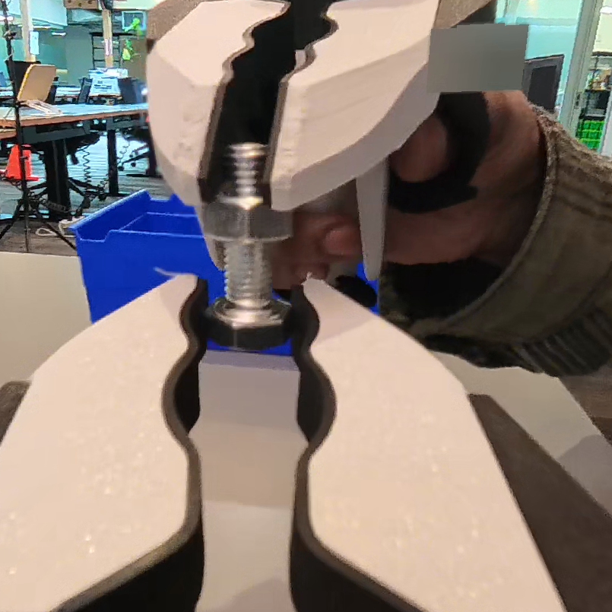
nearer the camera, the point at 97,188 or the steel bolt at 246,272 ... the steel bolt at 246,272
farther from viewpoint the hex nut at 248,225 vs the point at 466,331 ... the point at 466,331
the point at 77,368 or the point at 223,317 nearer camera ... the point at 77,368
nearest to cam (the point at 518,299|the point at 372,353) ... the point at 372,353
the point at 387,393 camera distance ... 95 mm
